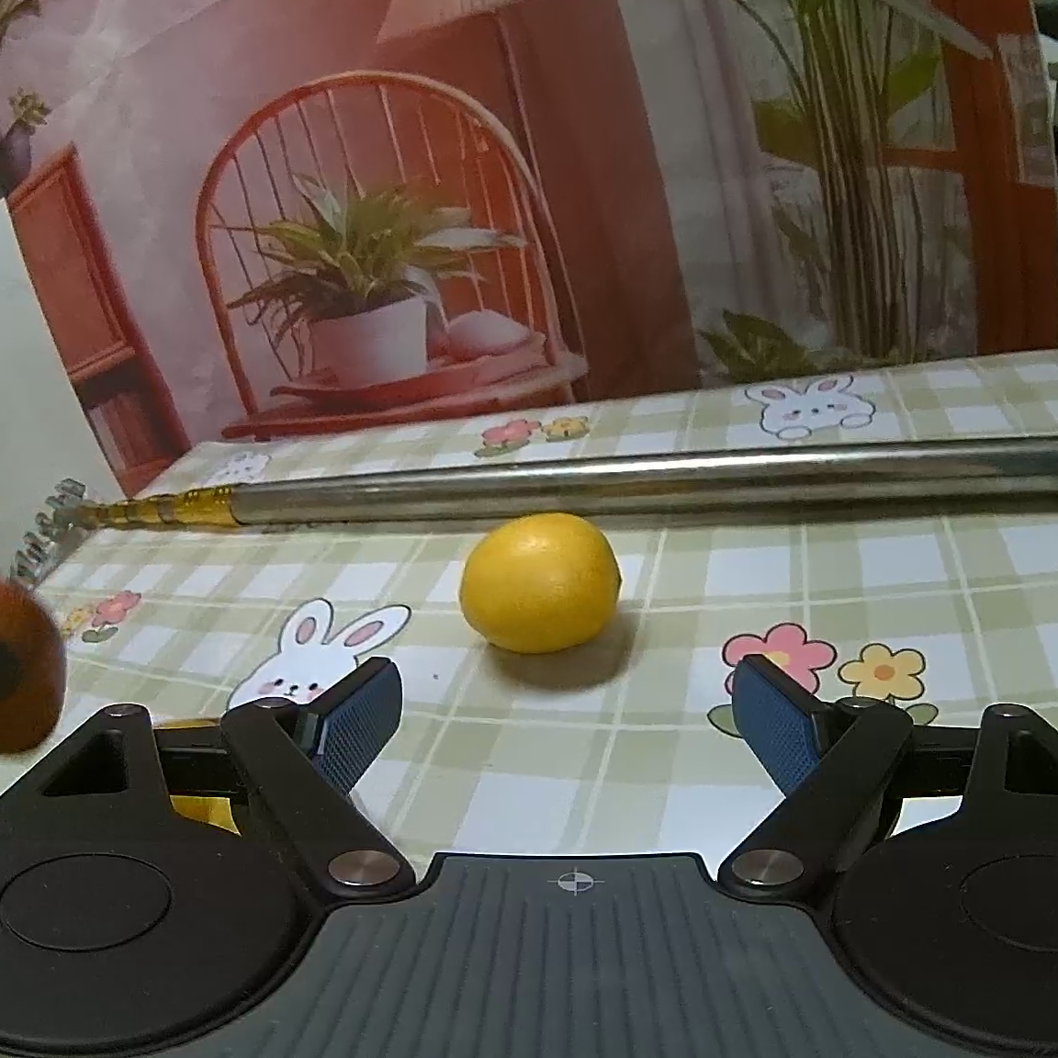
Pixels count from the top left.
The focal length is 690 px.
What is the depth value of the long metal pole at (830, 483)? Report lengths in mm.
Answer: 291 millimetres.
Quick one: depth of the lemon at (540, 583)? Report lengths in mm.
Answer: 246 millimetres.
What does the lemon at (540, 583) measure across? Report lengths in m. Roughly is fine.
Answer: 0.06 metres.
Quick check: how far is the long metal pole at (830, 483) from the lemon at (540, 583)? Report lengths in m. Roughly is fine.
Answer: 0.14 metres.
